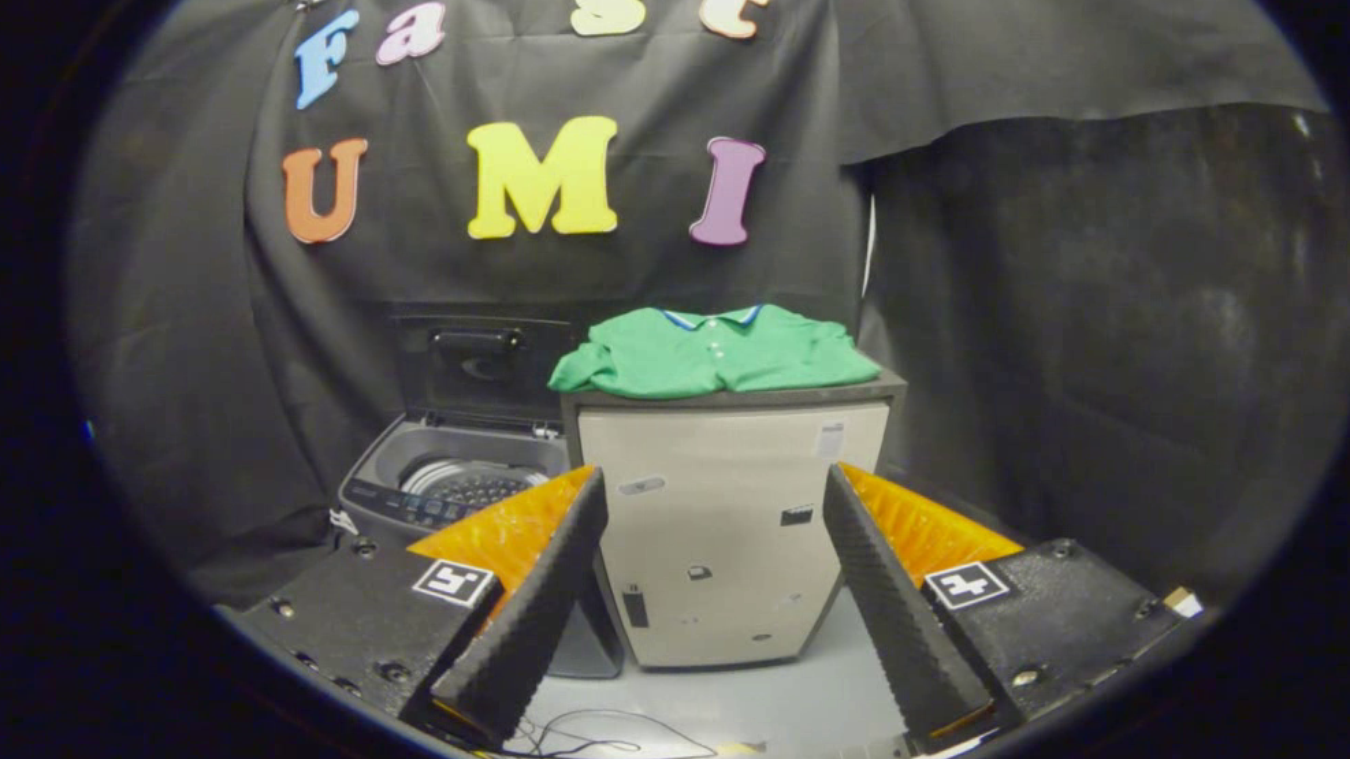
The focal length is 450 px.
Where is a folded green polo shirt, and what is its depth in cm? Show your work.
Location: (714, 354)
Opposite edges: (561, 357), (855, 347)
Apparent size = sqrt((855 - 561)^2 + (357 - 347)^2) = 294 px
True size ≈ 35.9 cm
Distance from the camera = focal length * true size / apparent size = 450 * 35.9 / 294 = 54.9 cm
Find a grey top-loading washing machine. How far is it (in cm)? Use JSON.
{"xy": [438, 486], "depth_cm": 67.3}
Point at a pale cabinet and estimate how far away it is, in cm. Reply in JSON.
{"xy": [726, 528], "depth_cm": 49.6}
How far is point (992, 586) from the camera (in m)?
0.065
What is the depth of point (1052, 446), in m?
0.548
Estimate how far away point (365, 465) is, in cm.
52.8
